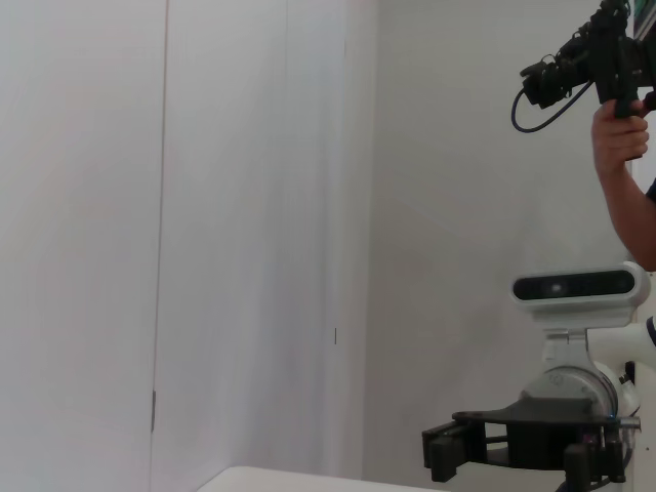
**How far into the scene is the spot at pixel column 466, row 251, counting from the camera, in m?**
Its depth is about 1.690 m.

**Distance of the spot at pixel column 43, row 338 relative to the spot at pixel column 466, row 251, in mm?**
Somewhere around 1330 mm.

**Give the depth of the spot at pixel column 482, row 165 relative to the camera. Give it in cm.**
Depth: 168.0 cm.

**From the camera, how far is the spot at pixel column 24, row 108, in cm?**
Its depth is about 48.3 cm.

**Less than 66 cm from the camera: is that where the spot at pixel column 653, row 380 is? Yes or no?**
no

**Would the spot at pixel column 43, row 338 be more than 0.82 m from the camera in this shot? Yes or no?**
no

